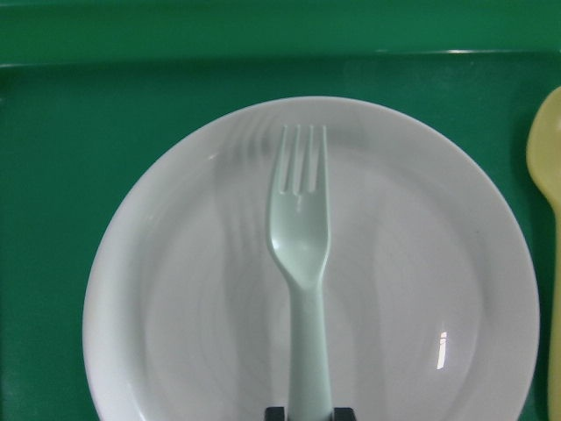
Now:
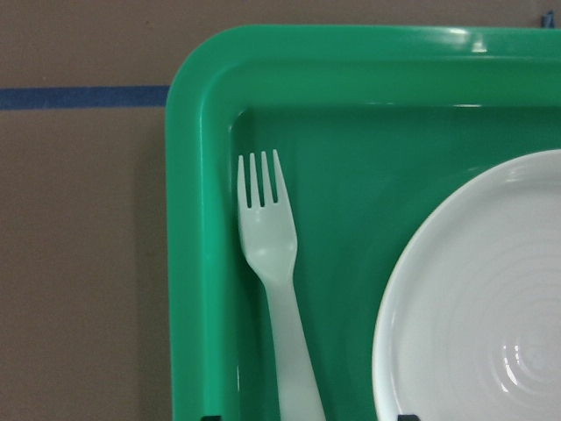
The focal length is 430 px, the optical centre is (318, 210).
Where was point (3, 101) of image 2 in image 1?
out of view
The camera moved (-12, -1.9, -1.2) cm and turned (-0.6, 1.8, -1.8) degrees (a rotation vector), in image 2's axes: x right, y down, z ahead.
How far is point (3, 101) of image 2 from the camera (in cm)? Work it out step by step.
In image 1: out of view, so can't triangulate
Depth ≈ 19.7 cm
